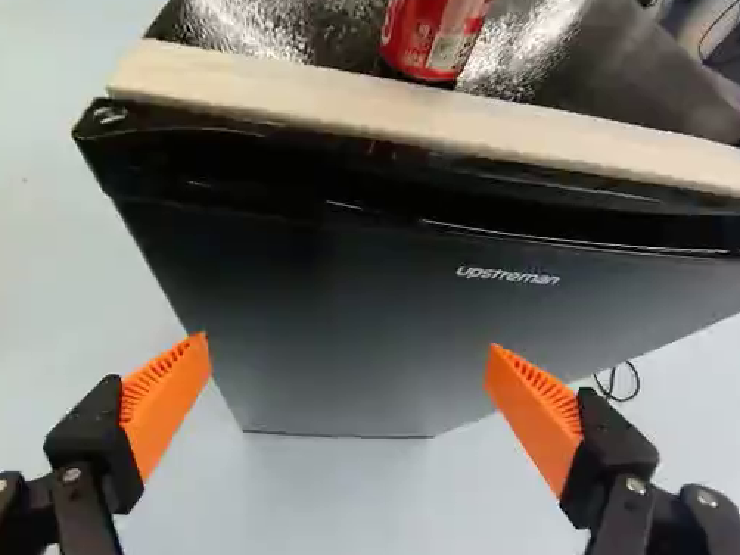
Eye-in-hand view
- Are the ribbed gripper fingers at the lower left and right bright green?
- No, the ribbed gripper fingers are orange.
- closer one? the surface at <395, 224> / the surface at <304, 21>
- The surface at <395, 224>.
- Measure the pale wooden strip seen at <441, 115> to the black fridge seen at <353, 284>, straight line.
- About 12 cm.
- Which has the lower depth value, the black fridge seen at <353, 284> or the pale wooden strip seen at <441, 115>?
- The pale wooden strip.
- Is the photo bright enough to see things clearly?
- Yes, the scene is well lit, though the picture is a little soft.
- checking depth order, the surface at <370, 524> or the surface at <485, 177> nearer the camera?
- The surface at <485, 177>.
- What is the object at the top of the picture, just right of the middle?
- A red can
